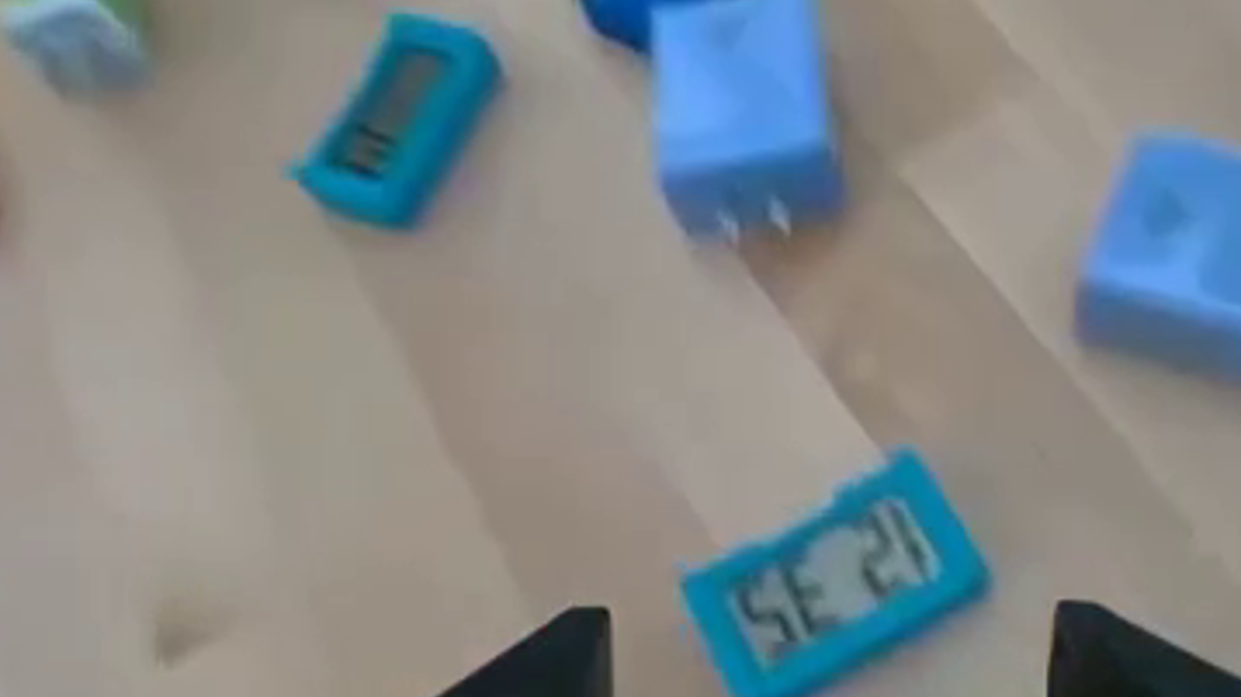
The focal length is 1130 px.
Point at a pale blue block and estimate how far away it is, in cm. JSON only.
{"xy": [736, 60], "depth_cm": 29.1}
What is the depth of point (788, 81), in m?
0.285
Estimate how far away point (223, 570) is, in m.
0.303
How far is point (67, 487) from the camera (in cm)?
32.4
